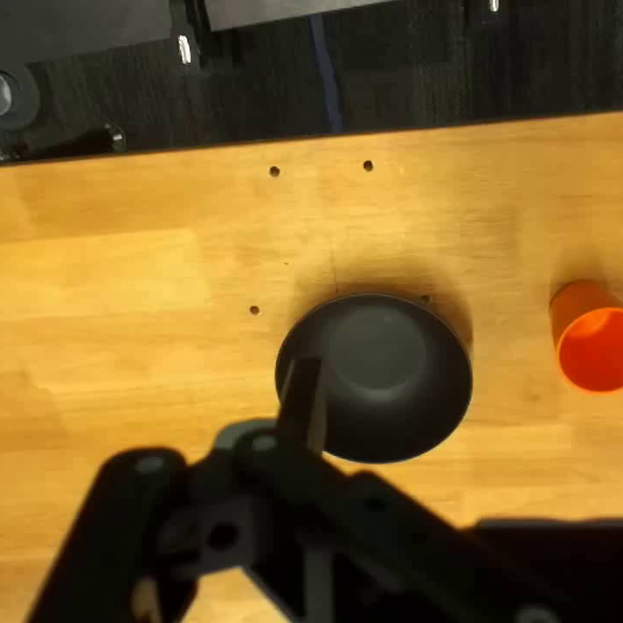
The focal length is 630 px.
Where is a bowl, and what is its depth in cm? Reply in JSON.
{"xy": [377, 373], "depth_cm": 61.9}
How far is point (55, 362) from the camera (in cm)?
64.7
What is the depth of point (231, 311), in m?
0.61
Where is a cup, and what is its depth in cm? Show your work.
Location: (603, 346)
Opposite edges: (591, 280), (613, 390)
Size in the image = √((613 - 591)² + (390 - 280)²) = 112 px
True size ≈ 10.0 cm
Depth = focal length × true size / size in the image = 630 × 10.0 / 112 = 56.2 cm
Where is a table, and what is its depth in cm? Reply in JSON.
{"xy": [82, 285], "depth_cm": 60.7}
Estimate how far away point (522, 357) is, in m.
0.61
